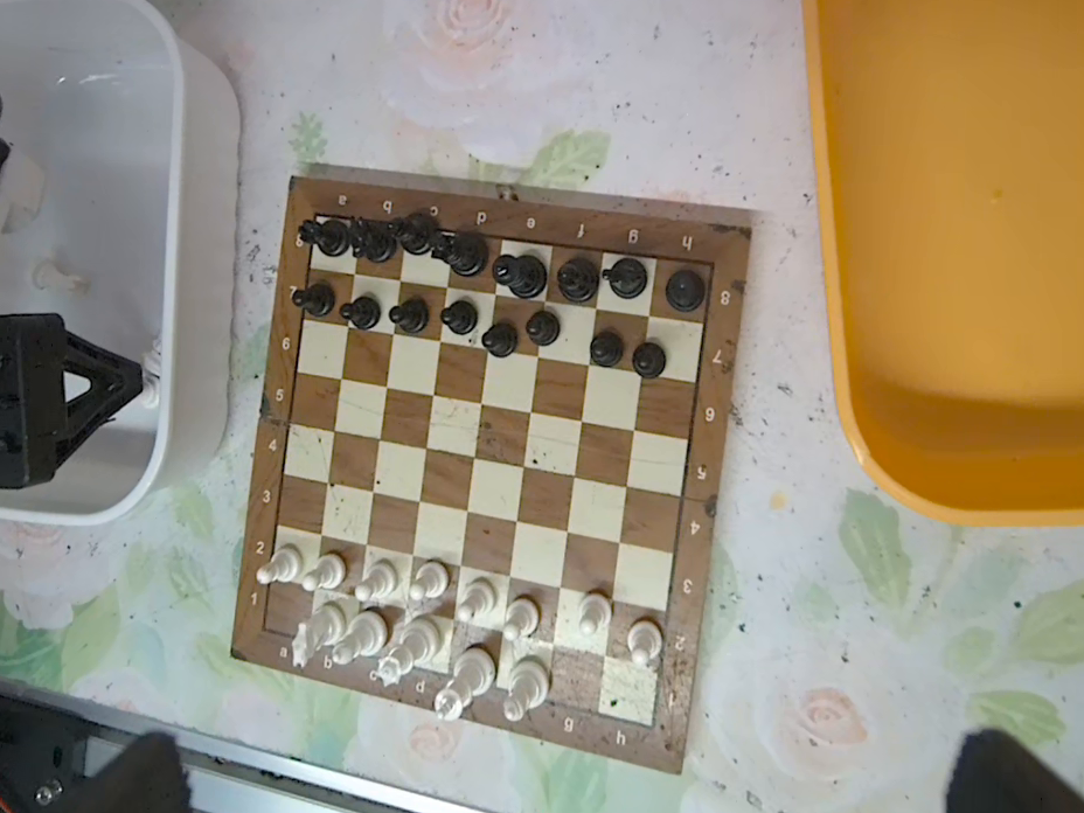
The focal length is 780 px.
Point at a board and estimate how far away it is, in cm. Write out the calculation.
Location: (533, 468)
Edge pixels: (258, 435), (719, 493)
Size in pixels = sqrt((719 - 258)^2 + (493 - 435)^2) = 465 px
True size: about 23.9 cm
Distance = focal length * true size / size in pixels = 780 * 23.9 / 465 = 40.1 cm
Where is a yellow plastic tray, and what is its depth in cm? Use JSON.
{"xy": [1077, 303], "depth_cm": 34.3}
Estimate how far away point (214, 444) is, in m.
0.423
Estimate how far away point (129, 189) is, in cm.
45.0
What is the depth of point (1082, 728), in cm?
34.1
